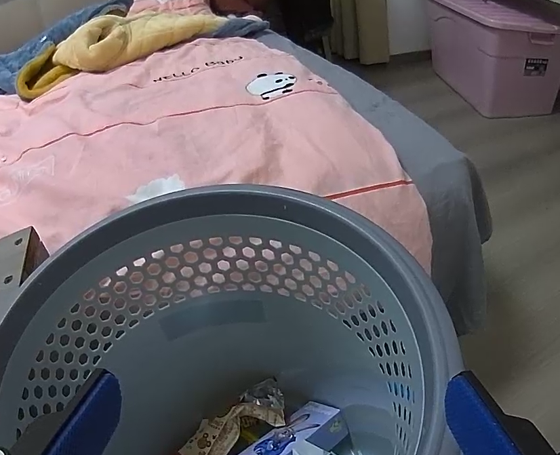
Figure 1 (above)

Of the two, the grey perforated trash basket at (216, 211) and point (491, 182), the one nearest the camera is the grey perforated trash basket at (216, 211).
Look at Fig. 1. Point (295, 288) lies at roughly 29.6 centimetres from the camera.
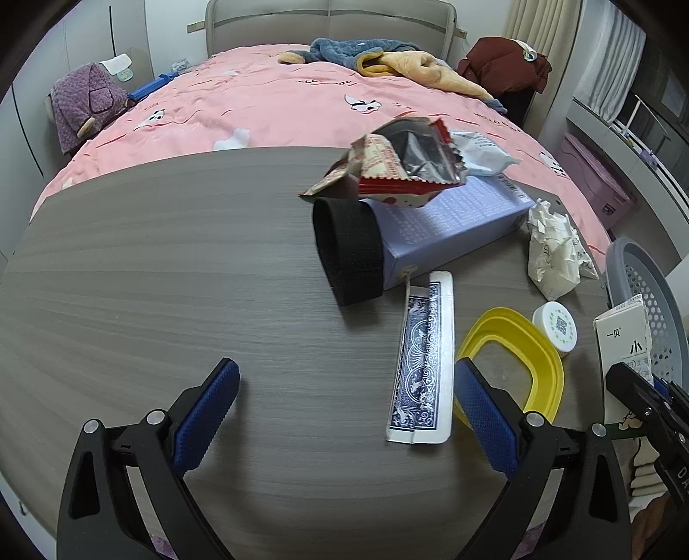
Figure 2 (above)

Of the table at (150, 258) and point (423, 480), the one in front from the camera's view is point (423, 480).
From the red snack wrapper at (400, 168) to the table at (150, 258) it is 17.0 centimetres.
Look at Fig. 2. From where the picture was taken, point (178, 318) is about 13.0 centimetres away.
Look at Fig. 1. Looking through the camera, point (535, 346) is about 78.9 centimetres away.
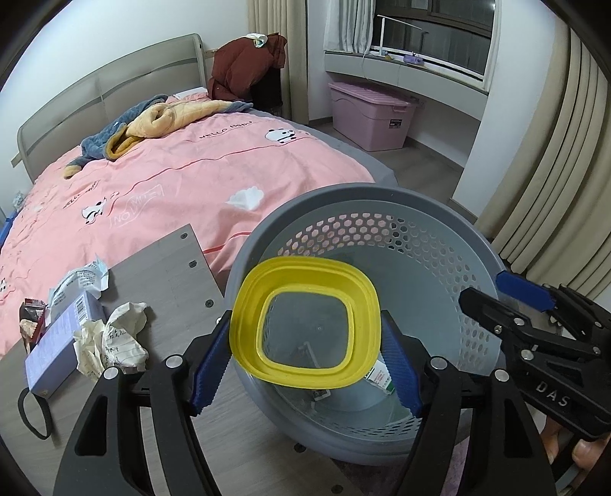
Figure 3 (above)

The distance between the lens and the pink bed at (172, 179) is 40.3 centimetres.
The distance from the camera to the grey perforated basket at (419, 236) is 26.6 centimetres.
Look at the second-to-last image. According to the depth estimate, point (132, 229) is 16.1 centimetres from the camera.
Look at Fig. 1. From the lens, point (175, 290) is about 31.1 centimetres away.
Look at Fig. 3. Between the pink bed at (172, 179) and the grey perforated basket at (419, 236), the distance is 45.7 centimetres.
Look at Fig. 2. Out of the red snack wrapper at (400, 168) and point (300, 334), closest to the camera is the red snack wrapper at (400, 168).
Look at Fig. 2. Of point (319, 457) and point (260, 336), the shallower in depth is point (319, 457).
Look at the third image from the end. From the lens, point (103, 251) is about 26.7 centimetres away.
